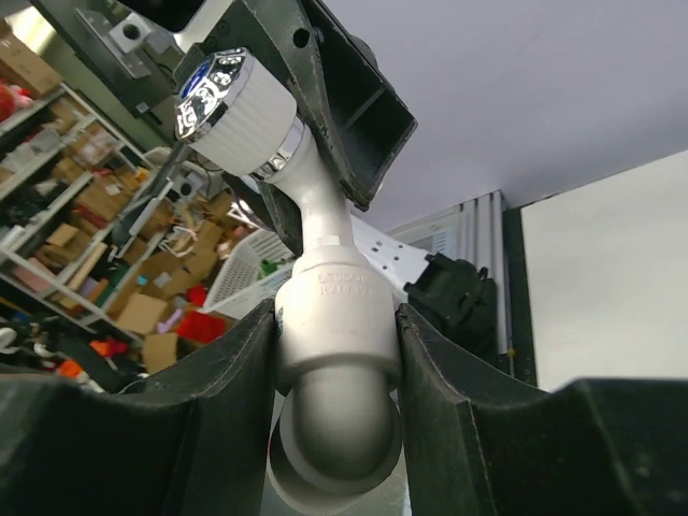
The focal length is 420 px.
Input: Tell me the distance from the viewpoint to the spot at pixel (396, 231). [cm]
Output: 87.7 cm.
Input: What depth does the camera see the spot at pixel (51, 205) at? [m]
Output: 3.239 m.
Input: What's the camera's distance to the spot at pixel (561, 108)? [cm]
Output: 63.1 cm.
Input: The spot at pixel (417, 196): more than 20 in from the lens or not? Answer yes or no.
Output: Yes.
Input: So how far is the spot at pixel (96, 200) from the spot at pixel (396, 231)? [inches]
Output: 135.0 in.
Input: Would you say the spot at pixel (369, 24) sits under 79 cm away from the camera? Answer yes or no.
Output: Yes.
